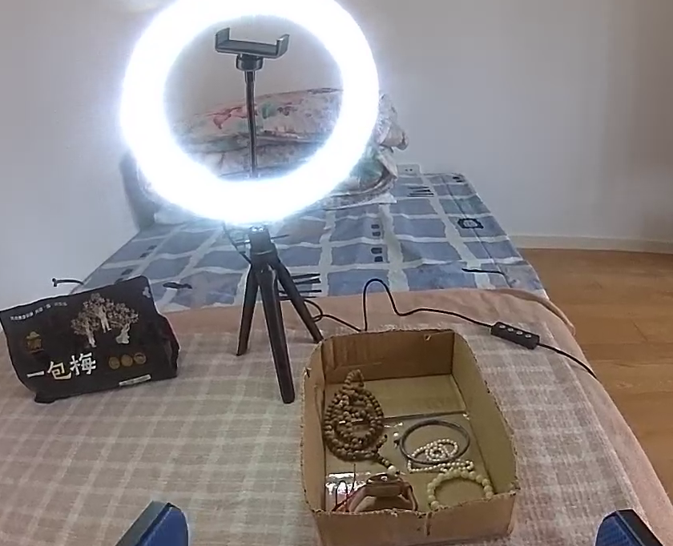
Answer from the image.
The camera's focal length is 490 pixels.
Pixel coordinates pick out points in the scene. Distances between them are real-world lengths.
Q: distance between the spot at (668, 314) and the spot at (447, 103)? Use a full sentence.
Measured in 3D, the distance from the spot at (668, 314) to the spot at (447, 103) is 1.07 m.

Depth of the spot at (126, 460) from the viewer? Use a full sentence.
The distance from the camera to the spot at (126, 460) comes out to 0.49 m.

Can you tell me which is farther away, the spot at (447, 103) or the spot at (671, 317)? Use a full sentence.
In this photo, of the spot at (447, 103) and the spot at (671, 317), the more distant one is the spot at (447, 103).

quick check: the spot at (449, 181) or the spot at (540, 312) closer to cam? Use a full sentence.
For the spot at (449, 181) versus the spot at (540, 312), closer to the camera is the spot at (540, 312).

